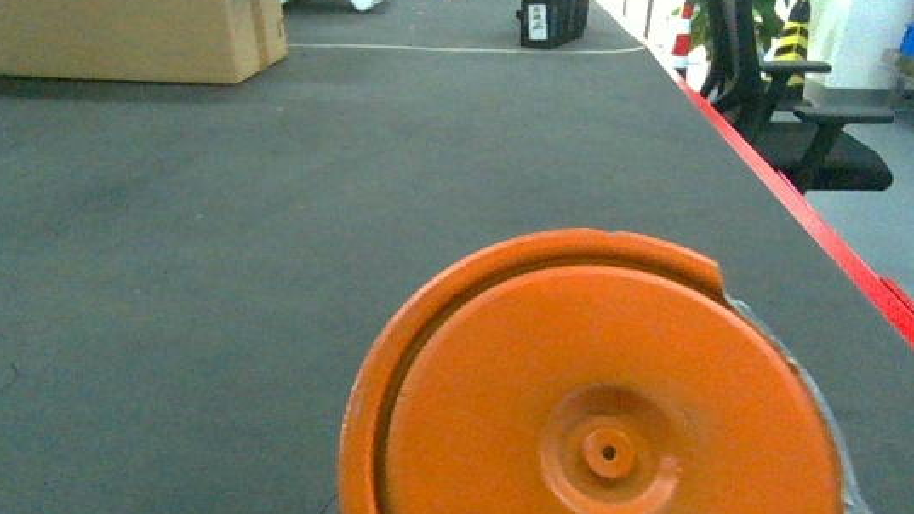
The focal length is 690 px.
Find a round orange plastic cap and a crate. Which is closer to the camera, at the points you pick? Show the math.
Round orange plastic cap: at (591, 475), depth ≈ 6.5 cm
Crate: at (552, 12), depth ≈ 145.0 cm
Comparison: 6.5 < 145.0
Answer: round orange plastic cap
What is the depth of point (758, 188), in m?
0.810
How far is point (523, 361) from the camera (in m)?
0.065
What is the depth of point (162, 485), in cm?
38.7
